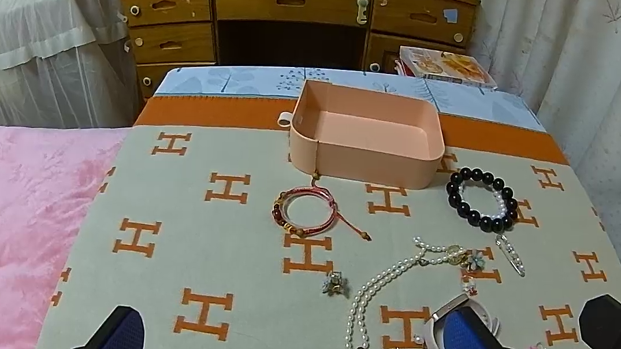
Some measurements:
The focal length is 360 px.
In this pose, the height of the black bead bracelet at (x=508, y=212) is 1.7 cm.
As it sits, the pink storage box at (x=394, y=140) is 4.7 cm tall.
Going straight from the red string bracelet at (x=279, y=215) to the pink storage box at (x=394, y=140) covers 19.3 cm.
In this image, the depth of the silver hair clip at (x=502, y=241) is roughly 34.1 cm.
